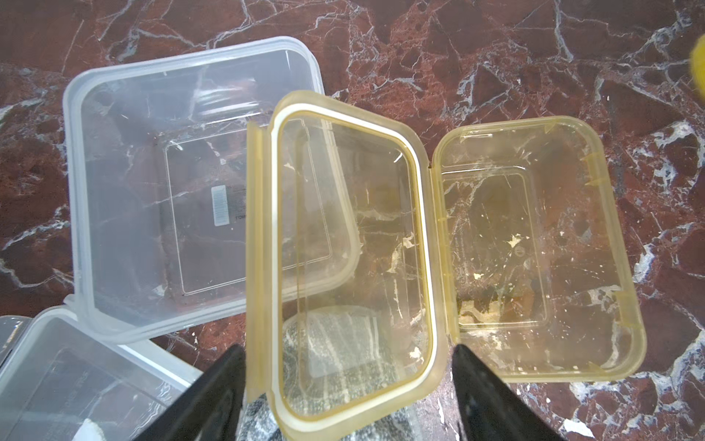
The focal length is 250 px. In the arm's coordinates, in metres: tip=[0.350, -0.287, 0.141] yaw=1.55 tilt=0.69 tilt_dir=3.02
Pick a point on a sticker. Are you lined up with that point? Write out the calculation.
Sticker: pixel (221, 216)
Spot straight below the gripper: (341, 316)
Offset right in the picture: about -0.110 m
Offset up in the picture: about 0.081 m
Picture right, in the arm's axes = (cos(yaw), sin(yaw)) = (cos(1.55), sin(1.55)) = (0.021, 1.000)
Picture up, in the arm's axes = (-sin(yaw), cos(yaw)) = (-1.000, 0.021)
Move = offset right * picture right + offset up * picture up = -0.110 * (0.021, 1.000) + 0.081 * (-1.000, 0.021) = (-0.083, -0.108) m
Target = tip + move = (0.350, -0.287) + (-0.083, -0.108) = (0.267, -0.395) m
Length of the move = sqrt((-0.083)^2 + (-0.108)^2) = 0.136 m
Lined up (within 0.02 m)? 0.136 >= 0.02, so no
